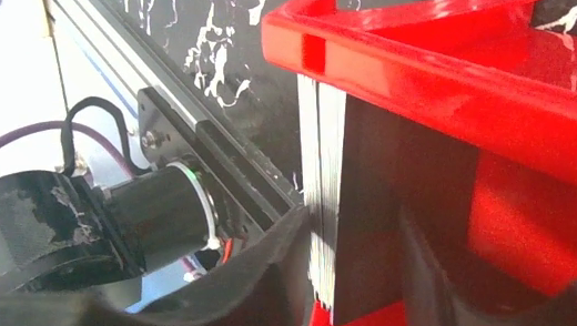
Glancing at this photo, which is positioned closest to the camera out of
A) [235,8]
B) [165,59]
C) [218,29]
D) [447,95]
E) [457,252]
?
[447,95]

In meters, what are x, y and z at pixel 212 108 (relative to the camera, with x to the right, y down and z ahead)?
(-0.046, -0.034, 0.310)

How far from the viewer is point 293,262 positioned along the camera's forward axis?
0.349 feet

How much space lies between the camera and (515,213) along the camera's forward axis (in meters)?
0.143

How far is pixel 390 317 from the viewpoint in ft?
0.506

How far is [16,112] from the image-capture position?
23.30 inches

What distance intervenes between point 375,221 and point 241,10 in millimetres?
154

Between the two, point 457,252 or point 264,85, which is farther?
point 264,85

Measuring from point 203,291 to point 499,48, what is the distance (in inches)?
3.28

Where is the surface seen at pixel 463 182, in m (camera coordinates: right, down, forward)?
(0.055, 0.006, 0.145)

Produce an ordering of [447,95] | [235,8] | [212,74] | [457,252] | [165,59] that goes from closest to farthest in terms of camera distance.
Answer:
[447,95], [457,252], [235,8], [212,74], [165,59]

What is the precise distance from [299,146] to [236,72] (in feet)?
0.194

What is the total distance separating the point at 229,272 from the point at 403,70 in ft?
0.167

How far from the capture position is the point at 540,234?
13.6cm

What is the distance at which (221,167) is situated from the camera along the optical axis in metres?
0.320

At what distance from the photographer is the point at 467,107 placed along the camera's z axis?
0.211 feet

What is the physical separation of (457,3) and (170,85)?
26.9cm

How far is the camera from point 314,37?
84 millimetres

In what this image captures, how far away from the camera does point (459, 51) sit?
0.342 ft

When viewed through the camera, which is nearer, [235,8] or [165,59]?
[235,8]

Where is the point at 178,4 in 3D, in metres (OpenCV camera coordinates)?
(-0.065, -0.095, 0.299)

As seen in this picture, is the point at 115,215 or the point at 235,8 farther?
the point at 115,215
